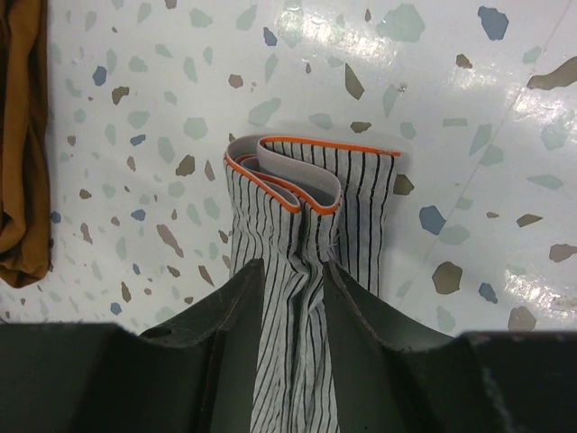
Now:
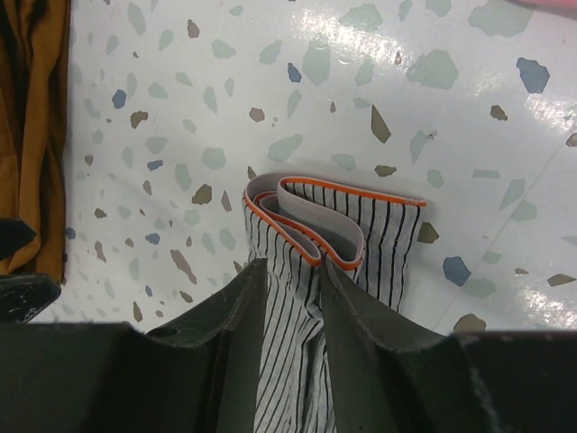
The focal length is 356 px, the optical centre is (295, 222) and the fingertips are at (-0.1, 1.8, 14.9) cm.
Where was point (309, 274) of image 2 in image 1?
[289, 222]
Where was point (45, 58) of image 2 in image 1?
[23, 37]
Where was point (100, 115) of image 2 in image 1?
[81, 94]
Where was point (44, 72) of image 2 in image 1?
[23, 52]
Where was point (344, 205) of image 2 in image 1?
[322, 158]
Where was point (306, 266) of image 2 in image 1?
[285, 214]
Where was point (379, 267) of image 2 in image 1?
[357, 218]
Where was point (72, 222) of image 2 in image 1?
[57, 205]
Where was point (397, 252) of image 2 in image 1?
[374, 202]
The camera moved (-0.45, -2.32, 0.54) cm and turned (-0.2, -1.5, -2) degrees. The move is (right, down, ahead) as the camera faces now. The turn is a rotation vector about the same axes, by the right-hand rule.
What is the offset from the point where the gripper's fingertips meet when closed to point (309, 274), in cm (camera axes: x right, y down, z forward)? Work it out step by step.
Match in image 1: (289, 222)
Lens distortion: small
Corrected for the turn = (289, 222) rotated by (0.2, 1.5, 2) degrees = (298, 221)
Parallax in y = 221 - 274 = -53 px
Pixels from centre = 221 - 222 = -1 px
Depth = (focal length * move down - pixels from centre * move ahead) / parallax = (356 * (-2.32) - (-1) * 0.54) / (-53) = (-825.92 - (-0.54)) / (-53) = -825.38 / (-53) = 15.6 cm
Right of the camera = (x - centre x) * depth / focal length = (309 - 295) * 15.6 / 356 = 0.6 cm
Down from the camera = (y - centre y) * depth / focal length = (274 - 222) * 15.6 / 356 = 2.3 cm
Offset = (right, down, depth) - fingertips = (0.6, 2.3, 15.6) - (-0.1, 1.8, 14.9) = (0.7, 0.5, 0.7) cm
Would the fingertips close on that exact spot? yes
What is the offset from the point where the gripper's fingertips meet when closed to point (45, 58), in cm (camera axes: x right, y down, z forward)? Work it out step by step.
Match in image 1: (23, 37)
Lens distortion: small
Corrected for the turn = (23, 37) rotated by (0.2, 1.5, 2) degrees = (43, 30)
Parallax in y = 30 - 58 = -28 px
Pixels from centre = 30 - 222 = -192 px
Depth = (focal length * move down - pixels from centre * move ahead) / parallax = (356 * (-2.32) - (-192) * 0.54) / (-28) = (-825.92 - (-103.68)) / (-28) = -722.24 / (-28) = 25.8 cm
Right of the camera ~ -18.4 cm
Down from the camera ~ -12.1 cm
Offset = (right, down, depth) - fingertips = (-18.4, -12.1, 25.8) - (-0.1, 1.8, 14.9) = (-18.3, -13.9, 10.9) cm
Would the fingertips close on that exact spot? no
